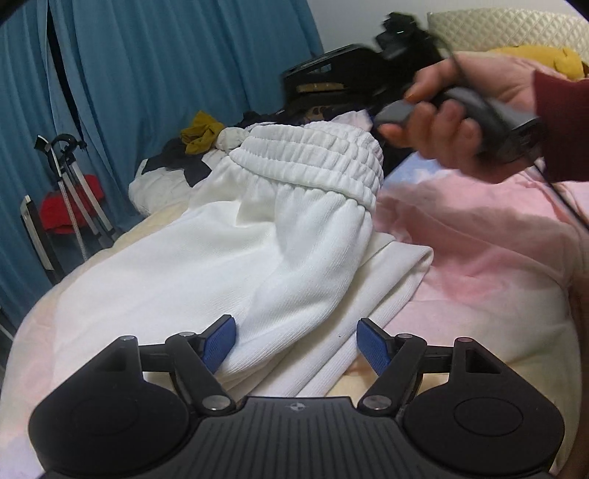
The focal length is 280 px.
**Say the depth of pixel (187, 50). [m] Roughly is fine.**
1.3 m

**How far is pixel (199, 129) from where the picture was taken? [m] Roughly is fine.**
1.2 m

**What's the distance from my viewpoint to pixel (145, 125)? [m] Roughly is fine.**
1.3 m

**Let me know the depth of pixel (204, 37). [m] Roughly is fine.**
1.3 m

**How far away from the viewer does pixel (119, 84) sit? [m] Roughly is fine.**
1.1 m

**Work out how far pixel (187, 50) is from pixel (119, 84). [m] Roughly is fine.**
0.5 m

**How far from the camera would you say pixel (111, 190) is? [m] Roughly is fine.**
1.3 m

**In this picture, how far from the camera is pixel (127, 96)? [m] Roughly is fine.**
1.2 m

